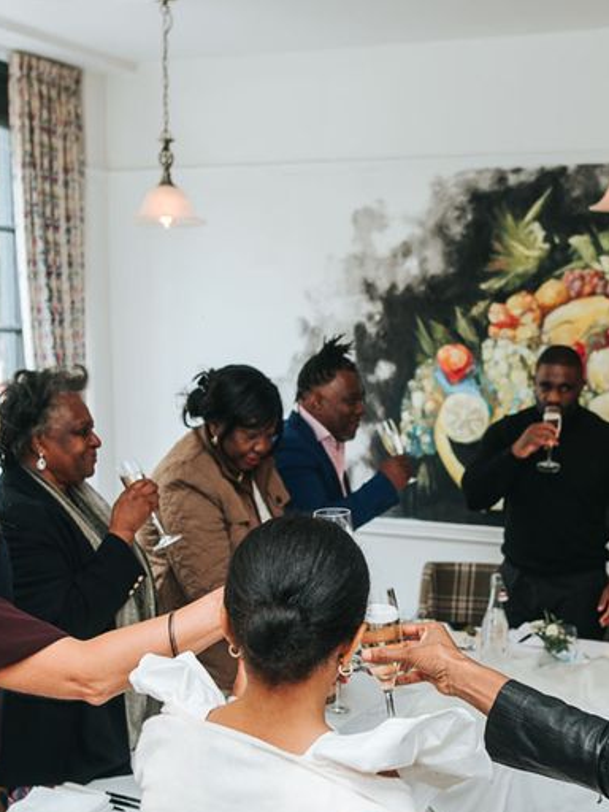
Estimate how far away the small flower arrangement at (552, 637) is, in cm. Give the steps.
Edges: (544, 616), (571, 657)
True size ≈ 15.3 cm
Size in the image = √((571 - 544)² + (657 - 616)²) = 49 px
Focal length ≈ 1190 px
Distance from the camera = focal length × true size / size in the image = 1190 × 15.3 / 49 = 371.6 cm
